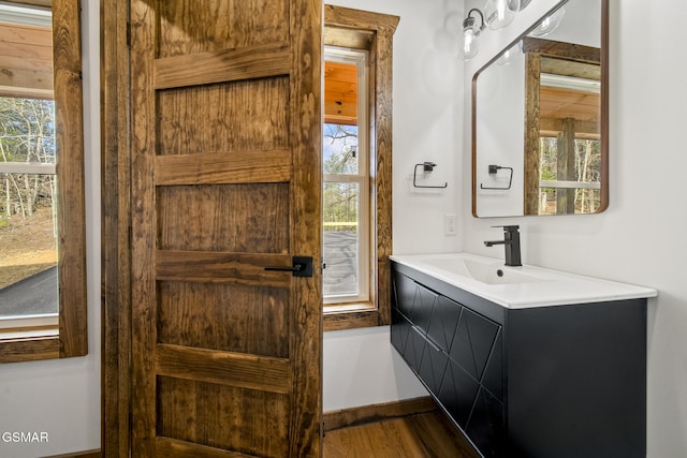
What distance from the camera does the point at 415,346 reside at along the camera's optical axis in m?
1.44

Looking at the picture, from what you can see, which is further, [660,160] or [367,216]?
[367,216]

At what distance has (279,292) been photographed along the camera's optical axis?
1218 millimetres

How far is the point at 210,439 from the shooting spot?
1255mm

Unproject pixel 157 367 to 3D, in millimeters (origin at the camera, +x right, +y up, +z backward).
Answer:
(-800, -595, -1280)

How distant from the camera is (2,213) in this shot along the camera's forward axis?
1.37 meters

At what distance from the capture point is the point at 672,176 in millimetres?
890

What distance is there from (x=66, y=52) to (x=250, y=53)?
885 mm

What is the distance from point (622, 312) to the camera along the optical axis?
920 millimetres

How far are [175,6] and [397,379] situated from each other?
2186 mm

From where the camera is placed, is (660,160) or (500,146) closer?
(660,160)

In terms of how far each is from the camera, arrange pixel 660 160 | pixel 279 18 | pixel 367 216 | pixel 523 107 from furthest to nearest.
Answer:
pixel 367 216 → pixel 523 107 → pixel 279 18 → pixel 660 160

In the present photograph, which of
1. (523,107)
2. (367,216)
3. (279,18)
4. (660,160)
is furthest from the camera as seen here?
(367,216)

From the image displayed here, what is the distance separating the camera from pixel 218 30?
124 cm

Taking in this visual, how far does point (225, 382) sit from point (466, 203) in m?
1.61

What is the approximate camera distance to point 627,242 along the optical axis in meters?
1.01

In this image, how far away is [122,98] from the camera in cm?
130

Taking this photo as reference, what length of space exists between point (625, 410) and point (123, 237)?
6.45 feet

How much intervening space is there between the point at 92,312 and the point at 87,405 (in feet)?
1.41

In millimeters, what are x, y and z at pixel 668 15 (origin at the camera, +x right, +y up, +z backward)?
(982, 646, -901)

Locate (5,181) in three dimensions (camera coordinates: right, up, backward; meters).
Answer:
(-1.55, 0.22, -1.37)

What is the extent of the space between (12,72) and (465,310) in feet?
7.23

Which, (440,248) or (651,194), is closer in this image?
(651,194)
